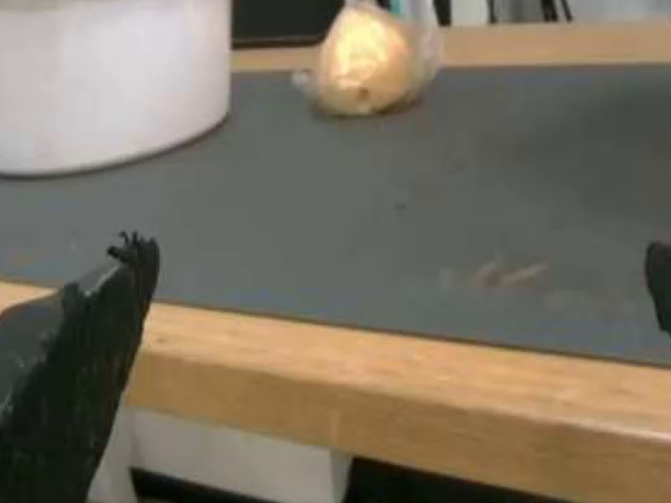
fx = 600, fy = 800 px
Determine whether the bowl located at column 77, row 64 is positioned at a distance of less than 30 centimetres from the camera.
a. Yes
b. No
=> b. No
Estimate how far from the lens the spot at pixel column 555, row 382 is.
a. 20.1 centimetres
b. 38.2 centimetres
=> a. 20.1 centimetres
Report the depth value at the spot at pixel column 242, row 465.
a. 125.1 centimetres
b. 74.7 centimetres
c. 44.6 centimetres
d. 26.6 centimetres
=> a. 125.1 centimetres
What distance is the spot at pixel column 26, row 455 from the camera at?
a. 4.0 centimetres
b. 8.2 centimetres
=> b. 8.2 centimetres
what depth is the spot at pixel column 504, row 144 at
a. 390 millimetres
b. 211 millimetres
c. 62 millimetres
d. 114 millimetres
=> a. 390 millimetres
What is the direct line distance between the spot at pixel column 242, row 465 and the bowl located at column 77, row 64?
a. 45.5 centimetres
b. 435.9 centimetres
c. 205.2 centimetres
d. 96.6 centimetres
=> d. 96.6 centimetres
